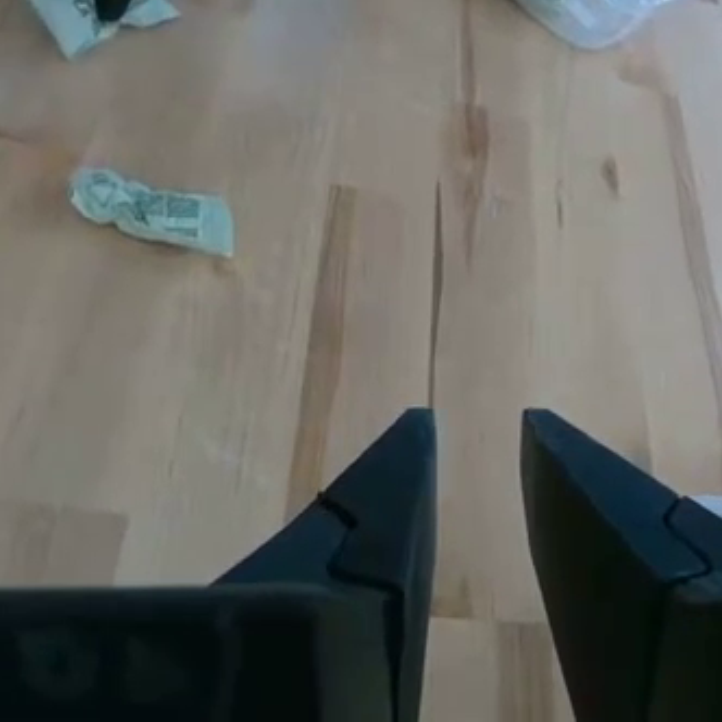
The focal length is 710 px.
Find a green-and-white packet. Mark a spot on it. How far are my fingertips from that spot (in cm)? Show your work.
Where the fingertips would meet: at (493, 446), depth ~ 10.9 cm
Green-and-white packet: at (172, 218), depth ~ 23.9 cm
Ahead = object depth - fingertip depth = 23.9 - 10.9 = 13.0 cm
Right of the fingertips ~ -9.6 cm
Down from the fingertips ~ -5.5 cm
Straight-line distance = sqrt(ahead**2 + right**2 + down**2) = sqrt(13.0**2 + (-9.6)**2 + (-5.5)**2) = 17.1 cm
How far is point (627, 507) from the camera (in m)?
0.07
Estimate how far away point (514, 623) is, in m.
0.22
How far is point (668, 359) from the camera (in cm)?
28.6
